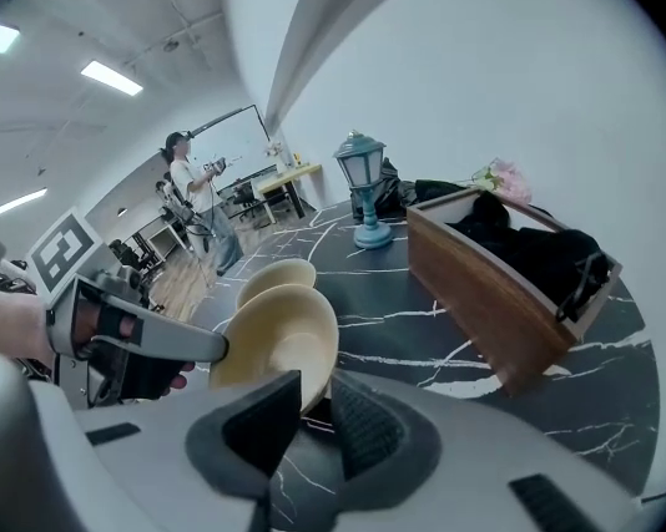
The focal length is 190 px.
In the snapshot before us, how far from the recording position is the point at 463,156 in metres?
0.434

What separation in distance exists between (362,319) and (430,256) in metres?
0.110

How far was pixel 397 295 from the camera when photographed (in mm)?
240

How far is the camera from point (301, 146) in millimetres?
1848

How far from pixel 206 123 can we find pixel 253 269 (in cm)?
409.1

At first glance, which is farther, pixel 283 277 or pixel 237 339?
pixel 283 277

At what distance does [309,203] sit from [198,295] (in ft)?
6.609

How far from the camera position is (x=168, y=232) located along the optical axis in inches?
147.93

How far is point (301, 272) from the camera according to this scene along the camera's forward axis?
26.7 centimetres

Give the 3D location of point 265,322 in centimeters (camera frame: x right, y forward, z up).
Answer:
(-6.1, 15.6, -5.0)

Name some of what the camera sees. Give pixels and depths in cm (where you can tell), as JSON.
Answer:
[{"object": "wooden box", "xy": [504, 299]}, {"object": "small blue lantern", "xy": [363, 188], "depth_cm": 28.9}, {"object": "bowl", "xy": [281, 332], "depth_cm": 15.9}]

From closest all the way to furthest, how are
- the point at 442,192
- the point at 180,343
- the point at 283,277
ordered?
the point at 180,343 < the point at 283,277 < the point at 442,192

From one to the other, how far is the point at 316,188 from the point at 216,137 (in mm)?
1713

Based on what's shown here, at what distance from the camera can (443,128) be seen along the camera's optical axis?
0.443 meters

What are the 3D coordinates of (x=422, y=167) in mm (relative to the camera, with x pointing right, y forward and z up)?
(317, 602, 348)

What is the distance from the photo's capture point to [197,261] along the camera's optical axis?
2.751m

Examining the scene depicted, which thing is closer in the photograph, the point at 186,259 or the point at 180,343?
the point at 180,343

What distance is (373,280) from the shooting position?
0.897ft
